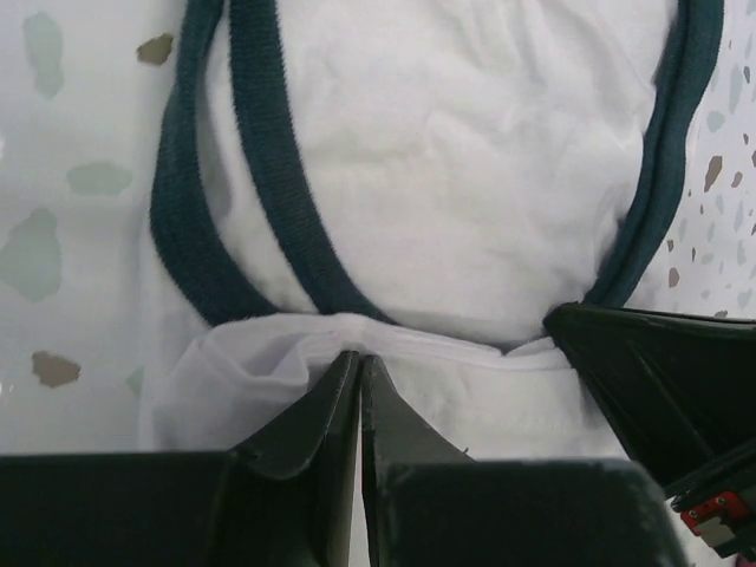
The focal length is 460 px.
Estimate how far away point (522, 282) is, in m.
0.191
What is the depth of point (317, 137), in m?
0.138
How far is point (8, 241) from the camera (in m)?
0.107
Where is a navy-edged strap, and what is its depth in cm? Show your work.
Position in the image: (195, 259)
Edge pixels: (177, 61), (223, 323)
Size in pixels = sqrt((223 - 177)**2 + (323 - 61)**2) = 266 px
Actual size ~ 6.9 cm
Depth = focal length * actual size / size in pixels = 460 * 6.9 / 266 = 11.9 cm
